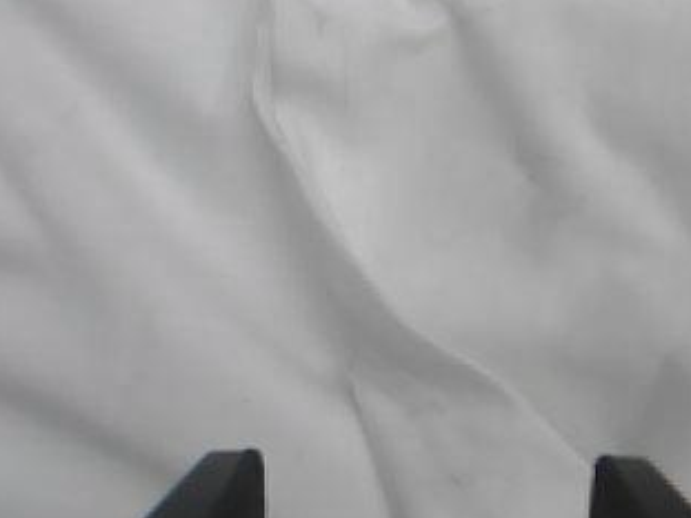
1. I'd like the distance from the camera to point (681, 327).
22.0 cm
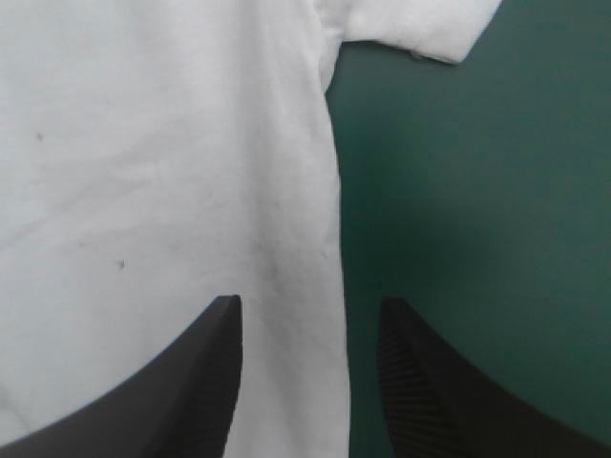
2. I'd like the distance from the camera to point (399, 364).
9.9 cm
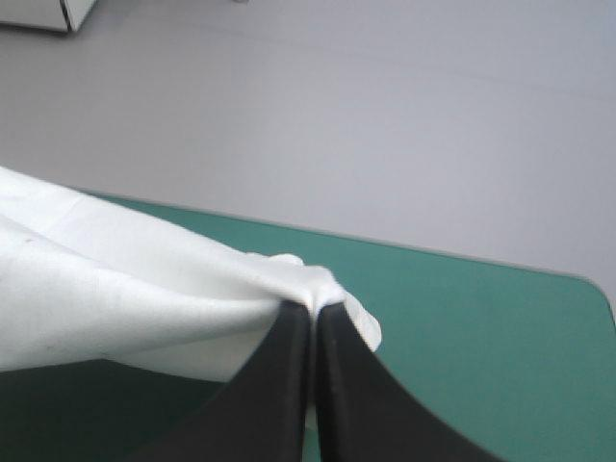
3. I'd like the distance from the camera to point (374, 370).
8.4 cm
